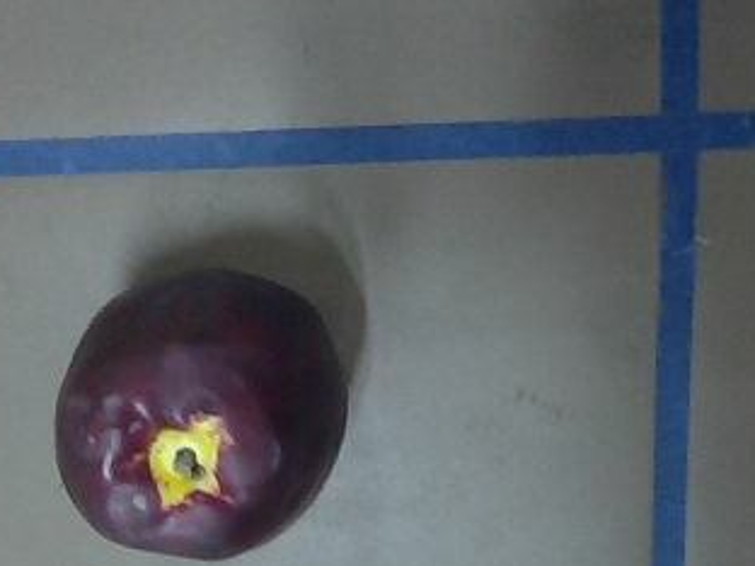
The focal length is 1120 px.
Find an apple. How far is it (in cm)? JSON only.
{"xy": [204, 388], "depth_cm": 25.8}
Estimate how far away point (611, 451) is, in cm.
32.9
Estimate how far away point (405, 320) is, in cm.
32.1
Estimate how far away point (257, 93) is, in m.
0.304
